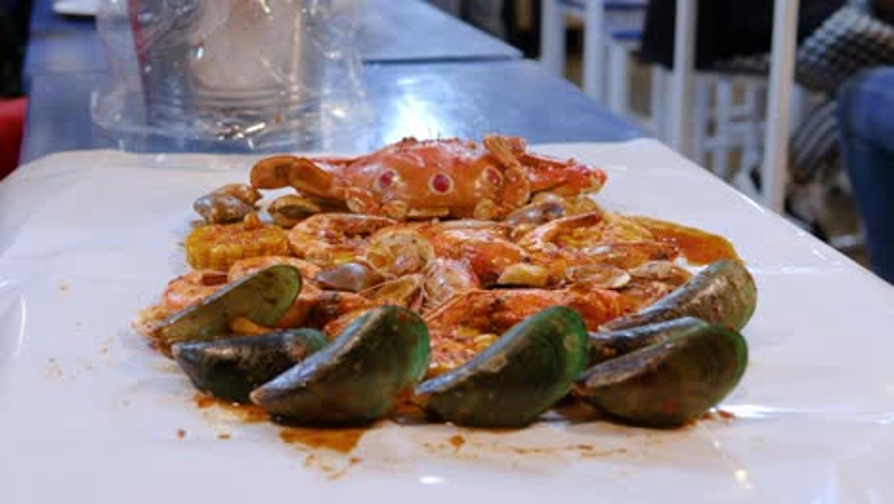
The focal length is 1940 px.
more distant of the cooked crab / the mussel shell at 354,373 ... The cooked crab.
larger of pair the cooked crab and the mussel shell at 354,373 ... The cooked crab.
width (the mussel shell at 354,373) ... 5 centimeters.
